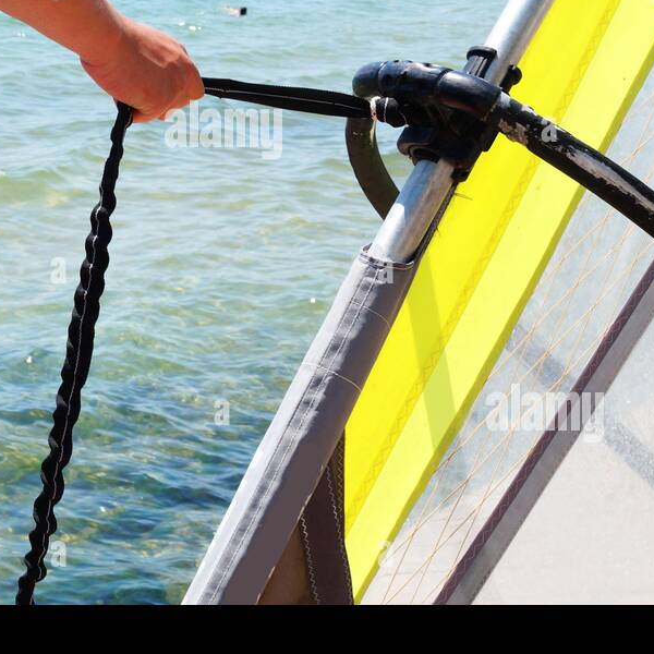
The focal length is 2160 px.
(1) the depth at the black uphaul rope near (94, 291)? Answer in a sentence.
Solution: Seen from the camera, the black uphaul rope near (94, 291) lies at a depth of 2.13 m.
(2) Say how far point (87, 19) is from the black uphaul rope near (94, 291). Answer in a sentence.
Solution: The distance of point (87, 19) from the black uphaul rope near (94, 291) is about 0.27 m.
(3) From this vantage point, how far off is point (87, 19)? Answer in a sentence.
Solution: The range from the camera to point (87, 19) is 2.07 m.
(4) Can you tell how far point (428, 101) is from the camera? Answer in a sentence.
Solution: The camera depth at point (428, 101) is 2.02 m.
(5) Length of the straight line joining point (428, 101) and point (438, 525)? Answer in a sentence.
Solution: The vector from point (428, 101) to point (438, 525) has a length of 0.43 m.
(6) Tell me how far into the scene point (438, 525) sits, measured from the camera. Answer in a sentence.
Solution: From where the picture was taken, point (438, 525) is about 2.14 m away.
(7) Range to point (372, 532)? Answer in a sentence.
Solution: Measured from the camera, point (372, 532) is 2.12 m away.
